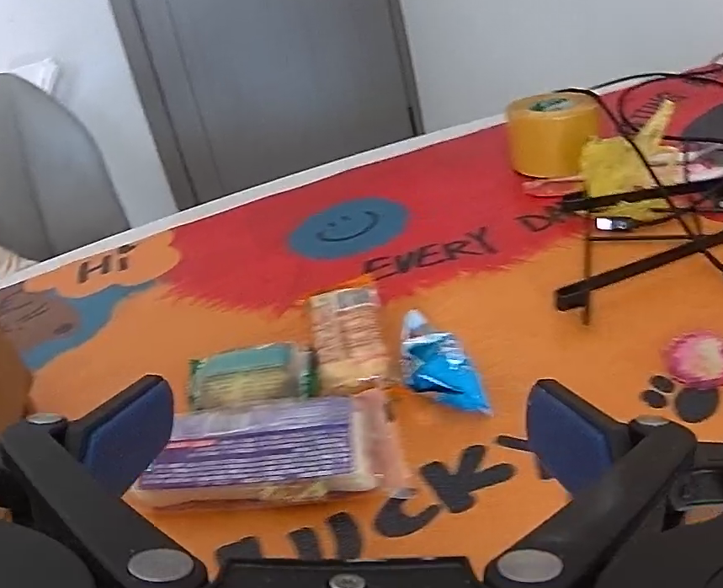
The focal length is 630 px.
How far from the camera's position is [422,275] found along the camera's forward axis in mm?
410

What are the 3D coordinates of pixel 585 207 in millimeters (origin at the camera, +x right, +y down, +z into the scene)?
(155, -57, 414)

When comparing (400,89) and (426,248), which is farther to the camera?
(400,89)

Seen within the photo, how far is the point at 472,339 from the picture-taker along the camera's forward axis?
34.7 cm

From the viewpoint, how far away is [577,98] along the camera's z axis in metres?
0.482

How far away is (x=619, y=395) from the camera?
286 millimetres

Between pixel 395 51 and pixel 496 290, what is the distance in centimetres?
175.8

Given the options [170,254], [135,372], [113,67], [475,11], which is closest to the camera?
[135,372]

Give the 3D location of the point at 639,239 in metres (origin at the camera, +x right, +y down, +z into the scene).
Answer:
(0.181, -0.032, 0.382)

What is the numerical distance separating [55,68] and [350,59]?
93.4 cm

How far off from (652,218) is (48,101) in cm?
89.7

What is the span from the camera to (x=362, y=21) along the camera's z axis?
1871 mm

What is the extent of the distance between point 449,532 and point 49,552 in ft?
0.707

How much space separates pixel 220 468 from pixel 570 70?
1.080 meters

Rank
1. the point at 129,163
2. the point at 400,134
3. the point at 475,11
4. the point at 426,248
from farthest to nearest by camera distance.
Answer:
1. the point at 400,134
2. the point at 129,163
3. the point at 475,11
4. the point at 426,248

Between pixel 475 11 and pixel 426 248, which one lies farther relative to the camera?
pixel 475 11

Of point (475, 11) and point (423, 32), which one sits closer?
point (475, 11)

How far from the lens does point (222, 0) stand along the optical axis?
1.715 meters

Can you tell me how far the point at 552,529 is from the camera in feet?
0.218

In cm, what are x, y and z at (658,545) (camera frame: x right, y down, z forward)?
(3.2, 2.8, 6.0)

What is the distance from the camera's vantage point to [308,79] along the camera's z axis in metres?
1.919

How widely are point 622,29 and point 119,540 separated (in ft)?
3.433

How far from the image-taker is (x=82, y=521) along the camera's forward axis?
0.064 metres
